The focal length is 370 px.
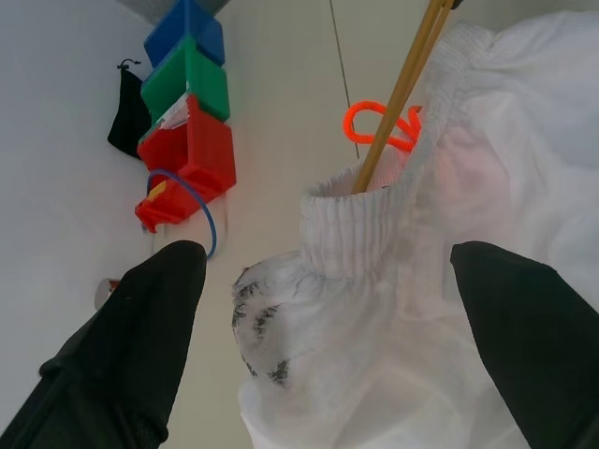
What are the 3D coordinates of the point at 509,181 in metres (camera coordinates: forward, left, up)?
(0.252, -0.145, 0.031)

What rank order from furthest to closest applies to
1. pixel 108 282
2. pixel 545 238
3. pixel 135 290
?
1. pixel 108 282
2. pixel 545 238
3. pixel 135 290

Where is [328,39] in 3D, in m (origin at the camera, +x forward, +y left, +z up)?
(0.451, -0.035, 0.231)

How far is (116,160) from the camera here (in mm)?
624

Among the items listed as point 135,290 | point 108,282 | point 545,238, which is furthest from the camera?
point 108,282

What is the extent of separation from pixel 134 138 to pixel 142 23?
0.987 feet

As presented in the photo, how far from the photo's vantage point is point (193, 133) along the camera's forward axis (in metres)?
0.47

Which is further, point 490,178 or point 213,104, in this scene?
point 213,104

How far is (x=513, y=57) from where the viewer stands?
258 millimetres

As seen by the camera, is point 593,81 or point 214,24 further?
point 214,24

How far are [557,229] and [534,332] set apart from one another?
0.20m

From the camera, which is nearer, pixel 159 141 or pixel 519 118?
pixel 519 118

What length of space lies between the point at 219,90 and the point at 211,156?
14.6 cm

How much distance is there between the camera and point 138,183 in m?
0.64

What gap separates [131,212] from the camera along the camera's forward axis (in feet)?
2.02

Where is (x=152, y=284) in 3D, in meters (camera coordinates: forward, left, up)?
(0.072, 0.029, -0.012)

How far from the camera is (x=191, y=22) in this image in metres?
0.57

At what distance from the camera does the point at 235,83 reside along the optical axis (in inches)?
22.92

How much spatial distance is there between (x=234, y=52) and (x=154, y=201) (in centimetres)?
29.1

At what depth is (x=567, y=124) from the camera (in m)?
0.24

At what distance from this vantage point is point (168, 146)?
0.57 meters

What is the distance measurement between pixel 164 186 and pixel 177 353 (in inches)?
17.28

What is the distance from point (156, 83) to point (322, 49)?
0.32 meters
